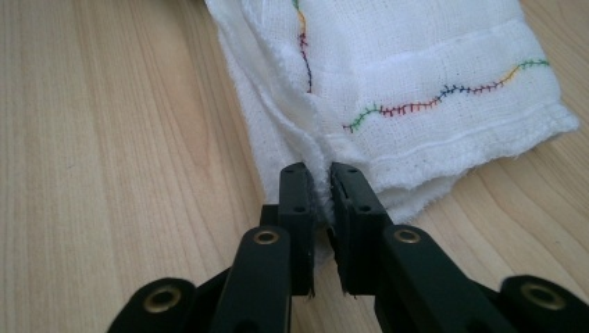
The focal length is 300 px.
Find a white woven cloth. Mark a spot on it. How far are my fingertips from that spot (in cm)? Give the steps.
Where the fingertips would meet: pixel (317, 189), depth ≈ 11.2 cm
White woven cloth: pixel (402, 88), depth ≈ 10.9 cm
Forward = object depth − fingertip depth = 10.9 − 11.2 = -0.3 cm
Right of the fingertips ≈ 3.1 cm
Down from the fingertips ≈ -3.7 cm
Distance = √(forward² + right² + down²) = √((-0.3)² + 3.1² + (-3.7)²) = 4.8 cm
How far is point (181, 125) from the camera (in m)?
0.13
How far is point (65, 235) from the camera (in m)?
0.11
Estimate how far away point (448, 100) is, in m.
0.11
